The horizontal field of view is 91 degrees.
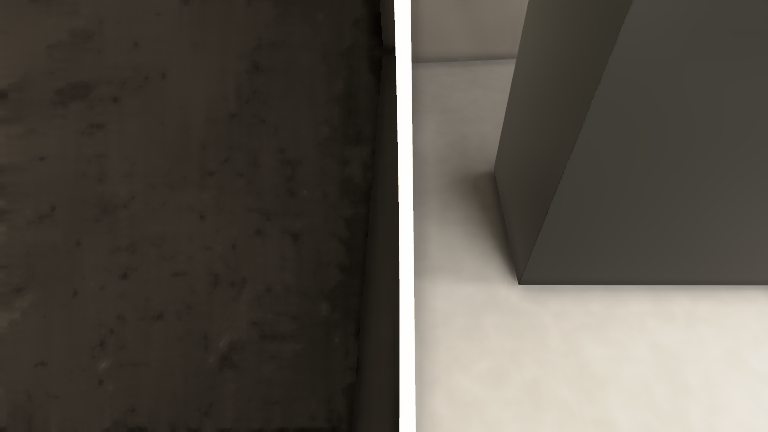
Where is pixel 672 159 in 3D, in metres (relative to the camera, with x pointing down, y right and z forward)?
(-0.071, 0.365, 0.483)

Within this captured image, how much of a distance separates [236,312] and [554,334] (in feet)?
2.013

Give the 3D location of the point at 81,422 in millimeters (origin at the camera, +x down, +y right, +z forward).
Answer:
(62, -91, 115)

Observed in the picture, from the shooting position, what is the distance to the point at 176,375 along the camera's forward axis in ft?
0.530

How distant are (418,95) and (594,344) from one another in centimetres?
82.3

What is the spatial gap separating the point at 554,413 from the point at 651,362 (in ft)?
0.631

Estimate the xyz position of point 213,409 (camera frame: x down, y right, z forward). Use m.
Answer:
(0.097, -0.085, 0.191)

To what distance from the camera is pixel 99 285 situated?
123mm

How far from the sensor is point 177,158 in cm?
16.4

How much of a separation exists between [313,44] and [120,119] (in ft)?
0.982

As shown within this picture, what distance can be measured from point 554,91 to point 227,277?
0.506m

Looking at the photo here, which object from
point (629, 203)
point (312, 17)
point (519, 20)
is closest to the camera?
point (312, 17)

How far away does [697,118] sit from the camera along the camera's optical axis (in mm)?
436

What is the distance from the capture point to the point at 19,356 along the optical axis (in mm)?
98

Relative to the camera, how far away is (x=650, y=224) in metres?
0.582

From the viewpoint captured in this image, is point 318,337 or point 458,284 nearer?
point 318,337

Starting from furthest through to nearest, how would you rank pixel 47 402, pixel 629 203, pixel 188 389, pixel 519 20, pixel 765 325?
pixel 519 20 > pixel 765 325 > pixel 629 203 > pixel 188 389 > pixel 47 402

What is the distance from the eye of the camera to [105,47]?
126 millimetres

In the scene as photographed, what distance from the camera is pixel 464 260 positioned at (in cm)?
78.1

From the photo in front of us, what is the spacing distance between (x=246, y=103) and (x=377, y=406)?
1.774 ft

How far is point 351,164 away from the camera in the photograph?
0.629 metres

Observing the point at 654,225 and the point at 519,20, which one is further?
the point at 519,20

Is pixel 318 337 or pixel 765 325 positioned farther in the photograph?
pixel 765 325
